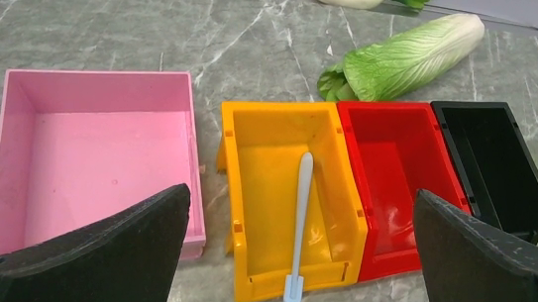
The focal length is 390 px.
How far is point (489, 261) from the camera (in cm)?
8.3
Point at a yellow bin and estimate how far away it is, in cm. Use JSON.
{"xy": [268, 136], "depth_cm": 42.6}
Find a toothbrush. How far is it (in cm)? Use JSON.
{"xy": [293, 286], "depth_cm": 33.3}
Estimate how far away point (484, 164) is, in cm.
51.8
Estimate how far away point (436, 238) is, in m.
0.119
